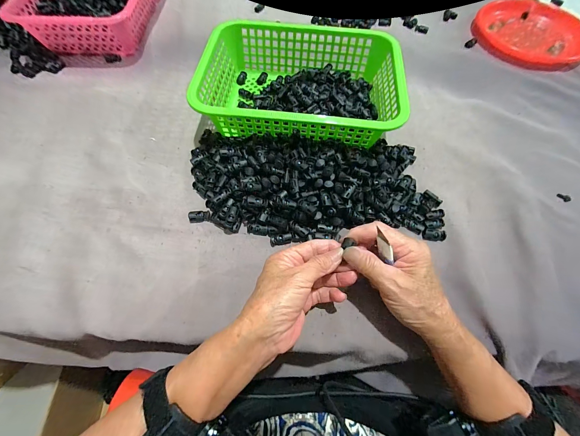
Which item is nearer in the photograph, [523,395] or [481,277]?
[523,395]

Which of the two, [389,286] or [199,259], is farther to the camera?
[199,259]

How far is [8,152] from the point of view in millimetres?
399

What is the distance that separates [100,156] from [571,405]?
0.899 metres

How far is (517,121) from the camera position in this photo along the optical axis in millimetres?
468

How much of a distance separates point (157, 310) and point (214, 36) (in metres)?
0.417

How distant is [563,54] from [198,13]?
2.685 feet

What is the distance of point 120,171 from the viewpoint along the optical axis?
0.387 meters

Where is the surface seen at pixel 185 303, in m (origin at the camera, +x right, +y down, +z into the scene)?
(-0.123, 0.100, 0.306)

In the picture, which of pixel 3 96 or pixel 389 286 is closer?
pixel 389 286

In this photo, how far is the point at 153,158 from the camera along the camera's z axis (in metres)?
0.405

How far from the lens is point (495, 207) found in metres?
0.368

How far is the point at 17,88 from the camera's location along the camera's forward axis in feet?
1.546

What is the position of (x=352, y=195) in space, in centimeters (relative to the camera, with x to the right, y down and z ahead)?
(8.3, -3.0, 34.5)

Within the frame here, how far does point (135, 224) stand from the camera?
0.352 metres

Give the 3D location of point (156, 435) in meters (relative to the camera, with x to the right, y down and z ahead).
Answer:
(-0.103, 0.168, 0.202)

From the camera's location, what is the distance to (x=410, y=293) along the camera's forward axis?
24.0 centimetres

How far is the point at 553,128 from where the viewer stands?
1.513 ft

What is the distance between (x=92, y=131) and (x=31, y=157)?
0.297ft

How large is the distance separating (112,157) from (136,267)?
0.191 m

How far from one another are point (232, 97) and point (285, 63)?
0.118 meters

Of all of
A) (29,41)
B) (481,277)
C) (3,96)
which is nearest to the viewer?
(481,277)

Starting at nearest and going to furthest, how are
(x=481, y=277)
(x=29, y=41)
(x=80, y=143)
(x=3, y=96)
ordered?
(x=481, y=277) < (x=80, y=143) < (x=3, y=96) < (x=29, y=41)
